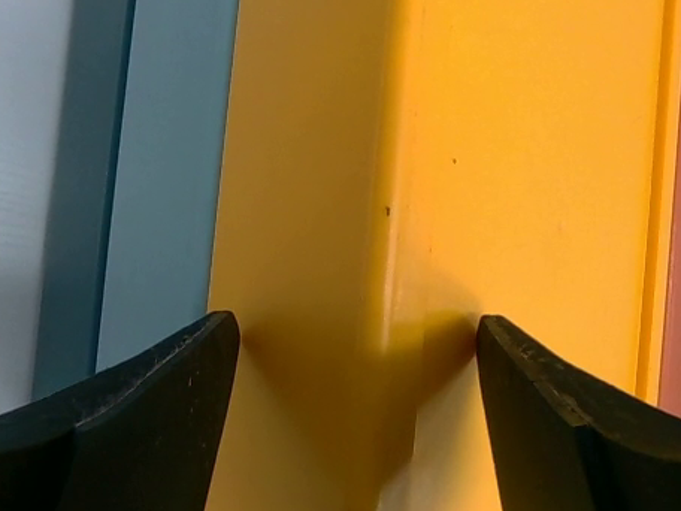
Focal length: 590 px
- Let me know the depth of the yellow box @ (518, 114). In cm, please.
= 15.7
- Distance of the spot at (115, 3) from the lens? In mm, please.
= 251
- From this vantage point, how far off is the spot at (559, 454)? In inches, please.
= 3.1
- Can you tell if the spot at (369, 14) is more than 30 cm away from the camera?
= no
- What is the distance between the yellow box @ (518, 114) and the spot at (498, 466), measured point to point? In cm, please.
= 9.2
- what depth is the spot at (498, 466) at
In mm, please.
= 121
